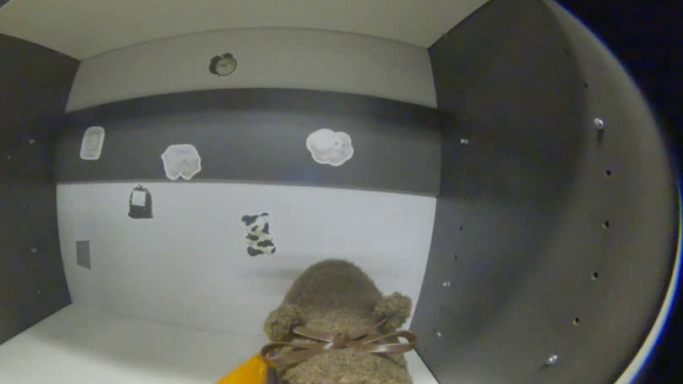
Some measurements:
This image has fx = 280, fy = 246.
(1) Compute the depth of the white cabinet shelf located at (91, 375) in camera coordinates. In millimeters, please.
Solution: 117 millimeters.
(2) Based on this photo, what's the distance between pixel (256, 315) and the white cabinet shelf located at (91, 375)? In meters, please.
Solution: 0.217 meters.
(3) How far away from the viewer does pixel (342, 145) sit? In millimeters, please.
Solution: 300 millimeters.
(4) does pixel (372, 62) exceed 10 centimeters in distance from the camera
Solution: Yes.
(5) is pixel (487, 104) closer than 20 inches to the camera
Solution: Yes.
